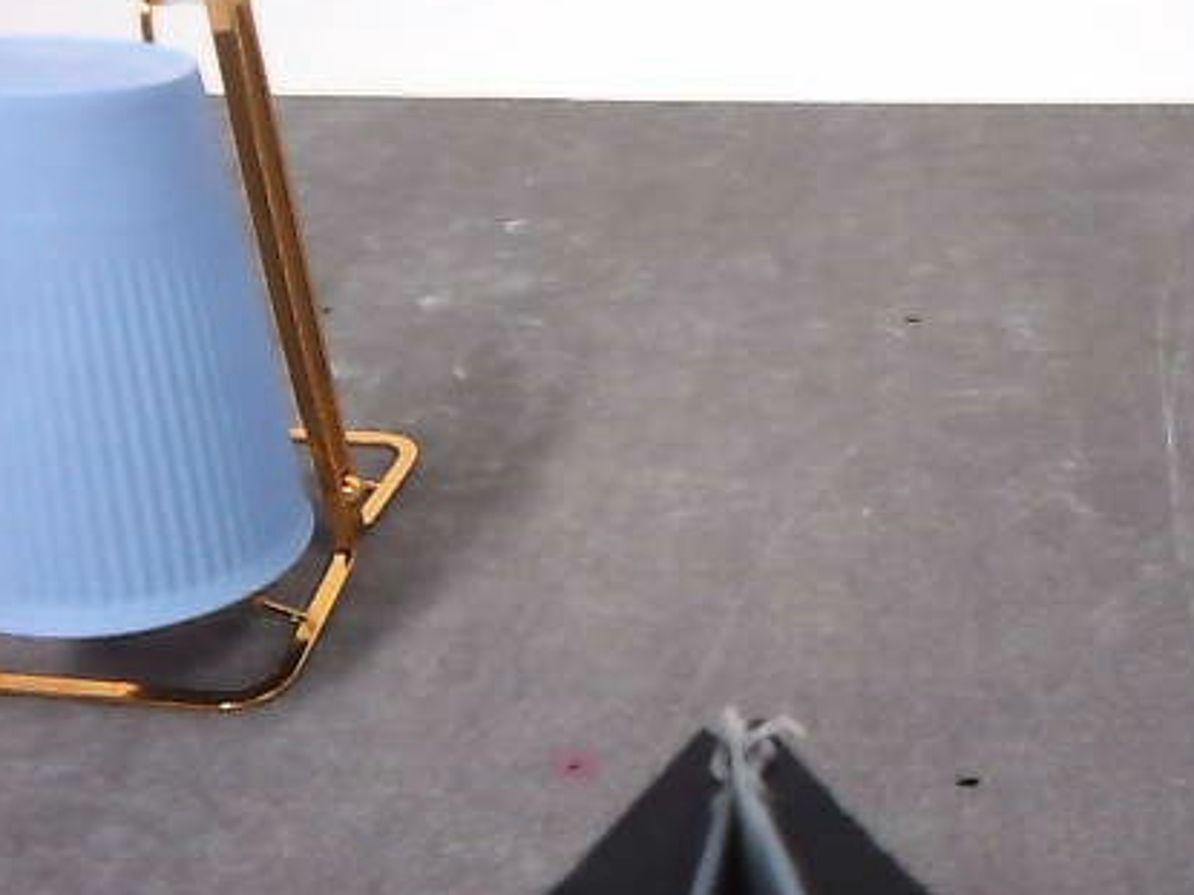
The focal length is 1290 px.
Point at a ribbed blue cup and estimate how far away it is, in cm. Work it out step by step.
Location: (102, 456)
Endpoints: (70, 39), (122, 633)
Size in the image = sqrt((122 - 70)^2 + (633 - 39)^2) = 596 px
Actual size ≈ 11.9 cm
Distance = focal length * actual size / size in the image = 1290 * 11.9 / 596 = 25.8 cm
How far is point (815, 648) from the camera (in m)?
0.330
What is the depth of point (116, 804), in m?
0.285
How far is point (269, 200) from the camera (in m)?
0.299
